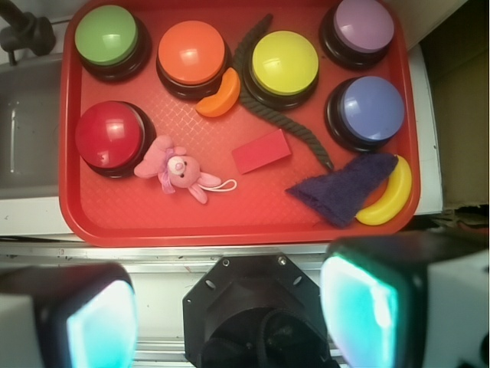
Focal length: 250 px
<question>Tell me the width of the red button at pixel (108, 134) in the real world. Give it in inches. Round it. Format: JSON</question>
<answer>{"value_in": 3}</answer>
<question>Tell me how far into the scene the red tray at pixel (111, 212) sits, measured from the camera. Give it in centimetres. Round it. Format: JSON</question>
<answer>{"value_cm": 29}</answer>
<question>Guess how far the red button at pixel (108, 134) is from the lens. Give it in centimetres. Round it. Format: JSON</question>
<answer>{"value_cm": 25}</answer>
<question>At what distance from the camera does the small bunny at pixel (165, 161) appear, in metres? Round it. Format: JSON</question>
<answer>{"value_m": 0.26}</answer>
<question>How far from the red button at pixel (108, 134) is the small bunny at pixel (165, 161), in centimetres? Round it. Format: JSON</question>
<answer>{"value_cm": 6}</answer>
